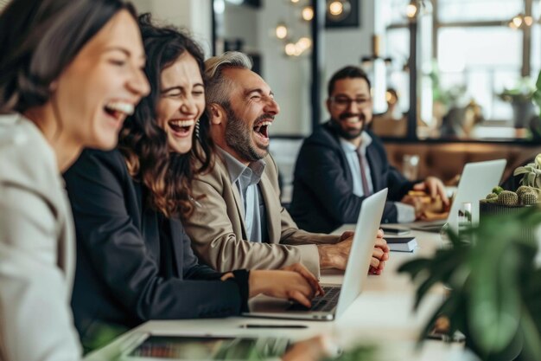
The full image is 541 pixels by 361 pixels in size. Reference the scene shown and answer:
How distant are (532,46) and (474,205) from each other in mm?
6939

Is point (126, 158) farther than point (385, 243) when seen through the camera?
No

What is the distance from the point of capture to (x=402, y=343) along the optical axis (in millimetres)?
1604

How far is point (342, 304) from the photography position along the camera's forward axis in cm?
178

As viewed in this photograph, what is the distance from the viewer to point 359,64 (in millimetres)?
7578

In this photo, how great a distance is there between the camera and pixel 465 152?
6.65 meters

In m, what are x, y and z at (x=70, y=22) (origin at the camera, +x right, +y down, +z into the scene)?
(-0.31, -0.24, 1.22)

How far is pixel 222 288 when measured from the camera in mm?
1770

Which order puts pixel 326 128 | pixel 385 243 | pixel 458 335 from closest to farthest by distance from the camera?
pixel 458 335 → pixel 385 243 → pixel 326 128

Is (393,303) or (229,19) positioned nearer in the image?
(393,303)

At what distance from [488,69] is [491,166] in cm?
706

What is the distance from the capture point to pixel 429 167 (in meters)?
6.78

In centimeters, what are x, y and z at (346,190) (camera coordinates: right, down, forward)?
(34, 4, 363)

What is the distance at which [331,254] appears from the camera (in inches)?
90.7

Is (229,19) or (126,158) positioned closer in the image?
(126,158)

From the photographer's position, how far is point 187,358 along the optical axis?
56.5 inches

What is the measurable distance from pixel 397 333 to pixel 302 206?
2.06 m

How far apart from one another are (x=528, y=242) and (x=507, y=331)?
118 mm

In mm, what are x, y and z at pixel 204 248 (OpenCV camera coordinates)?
(-186, 192, 2242)

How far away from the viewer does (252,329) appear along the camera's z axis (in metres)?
1.69

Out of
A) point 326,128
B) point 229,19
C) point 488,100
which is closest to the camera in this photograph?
point 326,128

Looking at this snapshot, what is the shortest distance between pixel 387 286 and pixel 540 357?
109 cm

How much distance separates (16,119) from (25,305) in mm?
299
